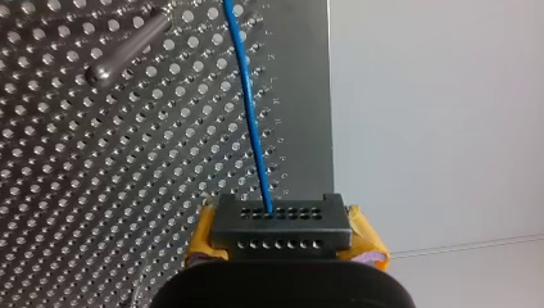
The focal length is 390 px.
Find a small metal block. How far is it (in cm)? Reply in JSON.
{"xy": [304, 231], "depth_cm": 11.9}
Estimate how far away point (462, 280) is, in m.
1.203
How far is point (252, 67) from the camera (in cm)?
33.2
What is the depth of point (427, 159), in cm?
113.3
